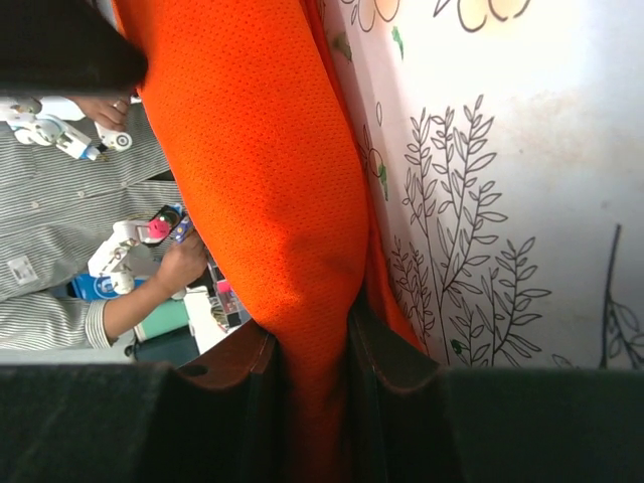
Who's closer to the camera, the spot at pixel (256,413) or the spot at pixel (221,168)?
a) the spot at pixel (256,413)
b) the spot at pixel (221,168)
a
What's the camera's distance to the spot at pixel (466,108)?
a) 27 mm
b) 129 mm
c) 77 mm
d) 46 mm
c
Camera-to-spot at pixel (425,127) range?
a) 187 mm
b) 90 mm
b
